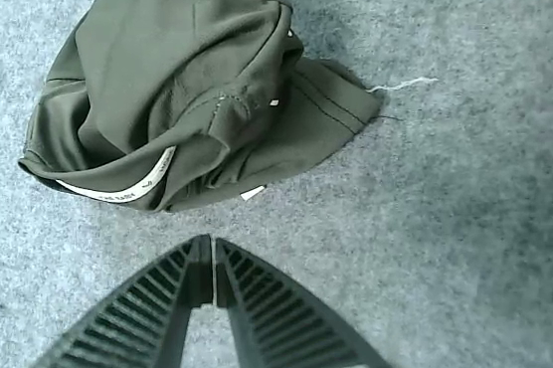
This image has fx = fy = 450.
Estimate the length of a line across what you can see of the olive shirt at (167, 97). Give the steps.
Physical span ≈ 12.3 cm
Edge pixels: (85, 15), (260, 190)
Span in the image = √((260 - 85)² + (190 - 15)²) = 247 px
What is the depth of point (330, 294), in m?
0.218
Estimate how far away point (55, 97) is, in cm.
26.1
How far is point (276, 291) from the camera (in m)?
0.105
